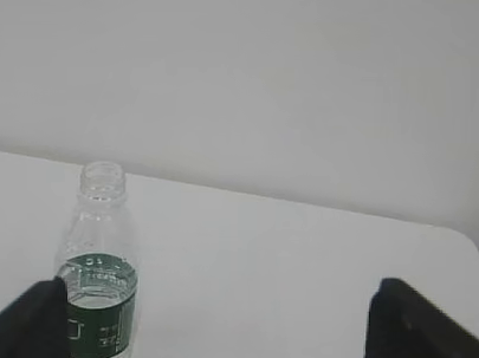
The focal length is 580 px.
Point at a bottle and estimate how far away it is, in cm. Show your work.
Location: (96, 265)
Endpoints: (58, 275), (135, 268)
Span in pixels = sqrt((135 - 58)**2 + (275 - 268)**2) = 77 px
Actual span ~ 5.3 cm
Depth = focal length * actual span / span in pixels = 580 * 5.3 / 77 = 39.9 cm
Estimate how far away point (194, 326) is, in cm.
50.8
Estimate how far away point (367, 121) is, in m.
0.661
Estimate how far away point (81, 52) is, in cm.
64.4
